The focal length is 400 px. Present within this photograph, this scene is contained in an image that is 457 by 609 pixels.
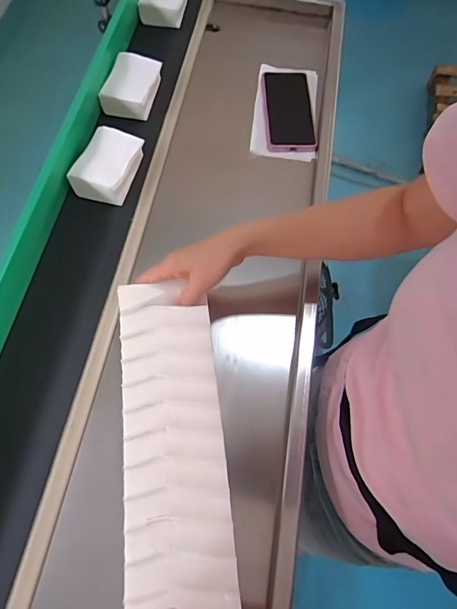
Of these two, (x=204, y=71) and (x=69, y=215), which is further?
(x=204, y=71)

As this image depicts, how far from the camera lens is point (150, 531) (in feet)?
1.168

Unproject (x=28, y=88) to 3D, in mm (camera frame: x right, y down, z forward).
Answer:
(-1062, -1145, 2118)

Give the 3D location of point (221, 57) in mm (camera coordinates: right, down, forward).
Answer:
(-13, -488, 788)

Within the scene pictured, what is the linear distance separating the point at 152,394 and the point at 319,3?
31.53 inches

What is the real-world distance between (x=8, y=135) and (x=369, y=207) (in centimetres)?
209.0

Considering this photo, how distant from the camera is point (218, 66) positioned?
0.798 metres

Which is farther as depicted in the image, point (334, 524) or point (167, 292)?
point (334, 524)

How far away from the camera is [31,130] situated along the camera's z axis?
2.077 metres

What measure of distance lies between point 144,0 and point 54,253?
518 millimetres

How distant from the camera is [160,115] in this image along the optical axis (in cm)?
80.3

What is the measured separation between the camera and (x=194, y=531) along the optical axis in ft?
1.170

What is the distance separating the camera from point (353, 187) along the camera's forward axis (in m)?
1.711

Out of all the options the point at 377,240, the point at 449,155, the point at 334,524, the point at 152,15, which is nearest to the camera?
the point at 449,155

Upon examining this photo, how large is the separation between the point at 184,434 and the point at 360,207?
0.977 feet

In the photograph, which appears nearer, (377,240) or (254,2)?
(377,240)

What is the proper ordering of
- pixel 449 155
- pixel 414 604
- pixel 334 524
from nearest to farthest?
pixel 449 155
pixel 334 524
pixel 414 604

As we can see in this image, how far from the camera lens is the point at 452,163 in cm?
34.2

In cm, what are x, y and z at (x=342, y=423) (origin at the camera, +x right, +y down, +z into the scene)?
(12.9, 13.5, 45.3)

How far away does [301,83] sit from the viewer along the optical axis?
712mm

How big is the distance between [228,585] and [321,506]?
26.6 centimetres

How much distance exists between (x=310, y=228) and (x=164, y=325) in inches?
7.47

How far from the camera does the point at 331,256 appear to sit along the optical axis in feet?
1.480
